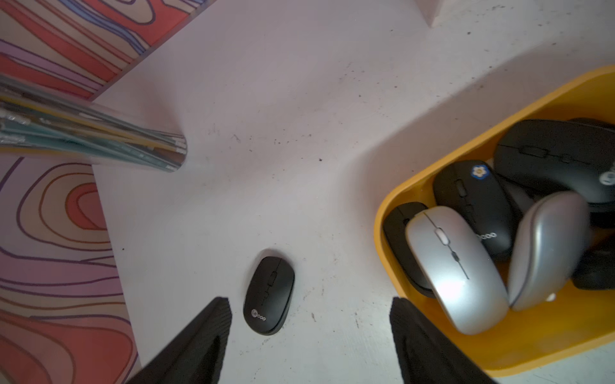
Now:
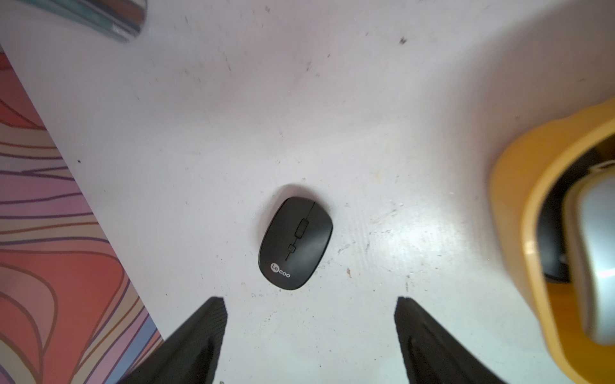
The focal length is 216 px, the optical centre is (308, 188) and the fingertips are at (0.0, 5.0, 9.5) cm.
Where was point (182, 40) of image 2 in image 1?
[204, 167]
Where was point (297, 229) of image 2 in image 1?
[269, 279]
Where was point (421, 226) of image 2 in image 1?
[355, 269]
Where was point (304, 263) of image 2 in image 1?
[275, 306]
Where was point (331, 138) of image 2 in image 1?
[289, 214]
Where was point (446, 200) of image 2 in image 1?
[365, 247]
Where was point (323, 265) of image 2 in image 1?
[294, 312]
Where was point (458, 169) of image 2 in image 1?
[367, 226]
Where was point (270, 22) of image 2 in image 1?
[252, 156]
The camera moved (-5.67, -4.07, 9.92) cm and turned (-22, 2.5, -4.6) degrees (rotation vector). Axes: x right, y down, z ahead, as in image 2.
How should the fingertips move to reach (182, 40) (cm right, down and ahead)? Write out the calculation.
Same point in image 1: (204, 167)
Lens distortion: small, but non-square pixels can throw off triangulation
Depth ≈ 19.4 cm
Right of the camera ≈ -11.4 cm
Down from the camera ≈ -12.6 cm
From the fingertips = (right, down, depth) - fingertips = (-11.4, -12.6, 19.4) - (0.0, 5.0, 9.5) = (-11.4, -17.6, 9.9) cm
Between the fingers? no
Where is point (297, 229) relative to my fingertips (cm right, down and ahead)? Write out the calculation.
Same point in image 1: (269, 279)
Lens distortion: small, but non-square pixels can throw off triangulation
Depth ≈ 19.4 cm
Right of the camera ≈ -1.0 cm
Down from the camera ≈ 3.4 cm
From the fingertips = (right, down, depth) - fingertips = (-1.0, 3.4, 19.4) - (0.0, 5.0, 9.5) = (-1.0, -1.6, 9.9) cm
Between the fingers? no
